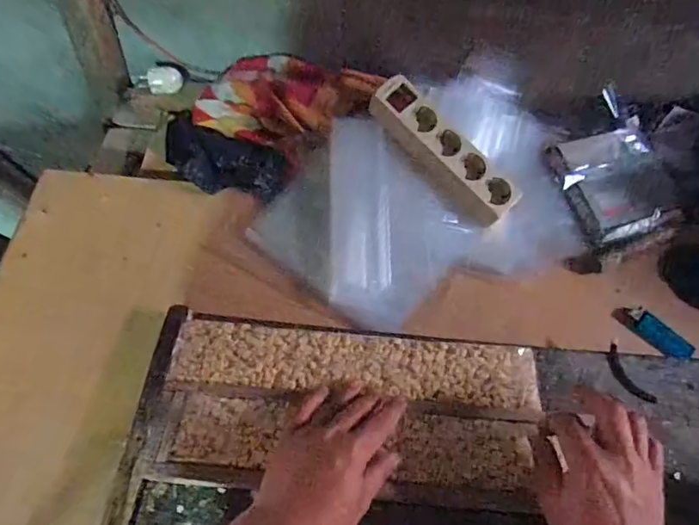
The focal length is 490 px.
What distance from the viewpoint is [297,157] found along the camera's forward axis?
65.7 centimetres

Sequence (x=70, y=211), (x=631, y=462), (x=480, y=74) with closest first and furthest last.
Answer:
(x=631, y=462)
(x=70, y=211)
(x=480, y=74)

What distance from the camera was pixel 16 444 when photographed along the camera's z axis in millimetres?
494

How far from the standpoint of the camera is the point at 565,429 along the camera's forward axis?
1.295ft

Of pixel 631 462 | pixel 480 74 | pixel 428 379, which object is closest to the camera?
pixel 631 462

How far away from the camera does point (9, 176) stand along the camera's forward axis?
103.7 centimetres

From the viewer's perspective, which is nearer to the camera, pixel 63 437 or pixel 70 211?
pixel 63 437

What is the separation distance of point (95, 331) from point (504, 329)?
47.1 centimetres

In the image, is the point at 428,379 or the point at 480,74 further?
the point at 480,74

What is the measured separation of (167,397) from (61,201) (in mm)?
313

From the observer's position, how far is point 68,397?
0.519 metres

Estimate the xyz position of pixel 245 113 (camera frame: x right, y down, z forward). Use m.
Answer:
(-0.144, -0.207, 0.687)

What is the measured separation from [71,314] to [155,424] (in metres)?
0.180

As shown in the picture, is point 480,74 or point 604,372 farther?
point 480,74

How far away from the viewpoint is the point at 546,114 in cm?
70.8

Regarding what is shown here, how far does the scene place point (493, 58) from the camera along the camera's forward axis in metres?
0.681

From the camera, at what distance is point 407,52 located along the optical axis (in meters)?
0.661

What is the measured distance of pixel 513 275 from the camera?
61.3cm

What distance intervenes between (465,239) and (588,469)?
32.4 centimetres

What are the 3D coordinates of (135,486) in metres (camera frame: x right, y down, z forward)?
(-0.195, 0.204, 0.455)

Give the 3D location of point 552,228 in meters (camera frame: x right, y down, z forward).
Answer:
(0.269, -0.045, 0.642)

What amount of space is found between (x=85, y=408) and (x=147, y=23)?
1.721 feet

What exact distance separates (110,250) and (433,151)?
42.0 centimetres
